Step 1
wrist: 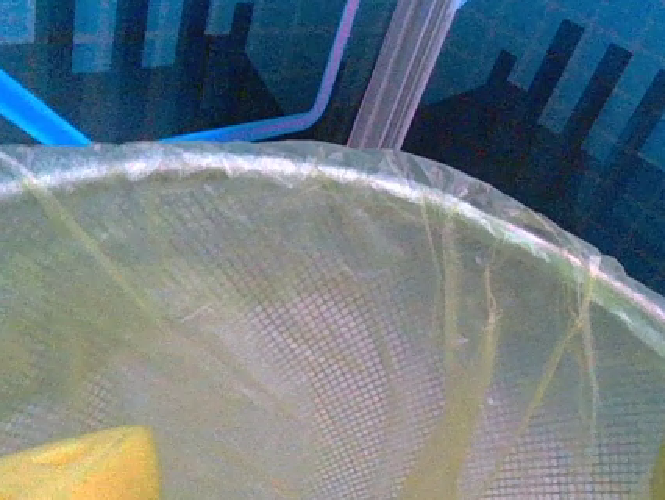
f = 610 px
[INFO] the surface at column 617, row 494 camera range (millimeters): 202
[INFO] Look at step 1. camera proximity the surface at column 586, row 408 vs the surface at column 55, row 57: surface at column 586, row 408
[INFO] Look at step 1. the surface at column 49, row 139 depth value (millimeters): 355
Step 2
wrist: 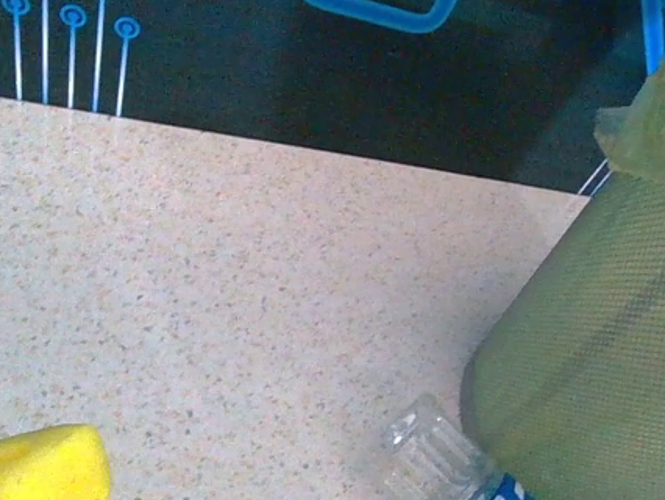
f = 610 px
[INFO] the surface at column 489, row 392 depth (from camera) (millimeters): 418
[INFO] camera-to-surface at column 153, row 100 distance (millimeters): 527
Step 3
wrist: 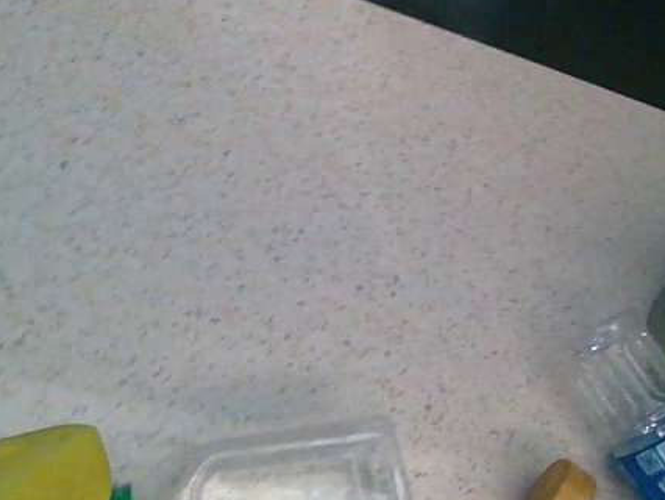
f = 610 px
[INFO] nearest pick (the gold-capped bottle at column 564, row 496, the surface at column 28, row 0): gold-capped bottle at column 564, row 496
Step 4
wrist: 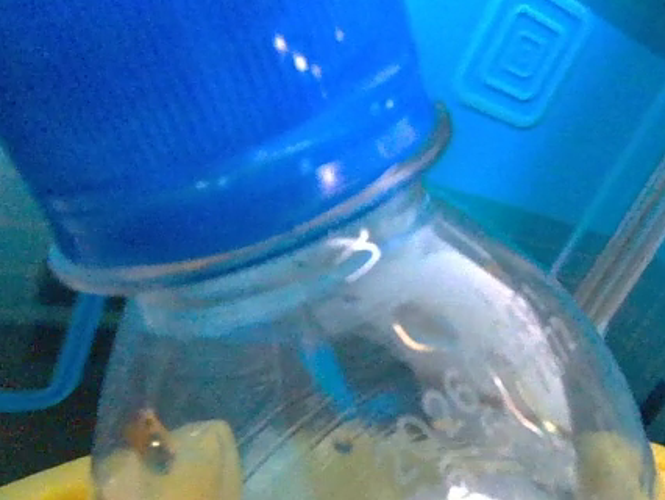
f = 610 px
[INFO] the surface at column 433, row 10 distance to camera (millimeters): 444
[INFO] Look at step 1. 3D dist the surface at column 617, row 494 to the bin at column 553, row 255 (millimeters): 87
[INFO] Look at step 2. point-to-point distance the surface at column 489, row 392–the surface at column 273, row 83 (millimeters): 311
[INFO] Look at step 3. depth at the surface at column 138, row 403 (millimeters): 317
